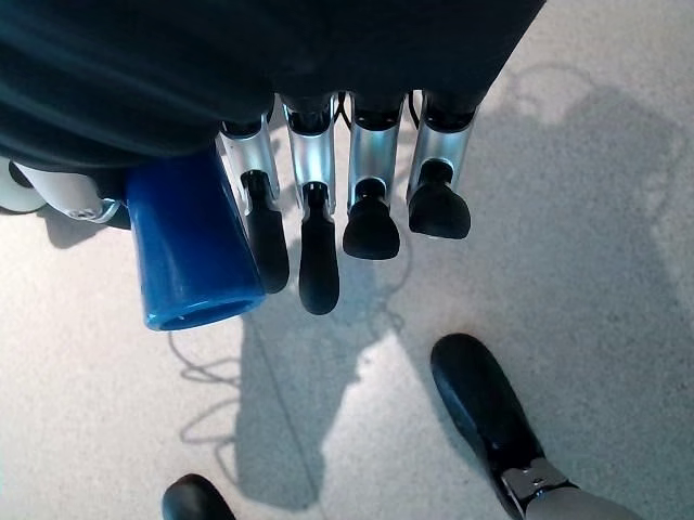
[request] Give the depth of the spot at (x=310, y=171) relative to the camera. Use inches. Return JSON.
[reply] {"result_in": 5}
[request] The spot at (x=442, y=111): more than 2.2in from the lens or not? Return JSON.
[reply] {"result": true}
[request] Compute the norm of the vector from the spot at (x=72, y=76) to the spot at (x=442, y=111). Use inches. Return JSON.
[reply] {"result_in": 4}
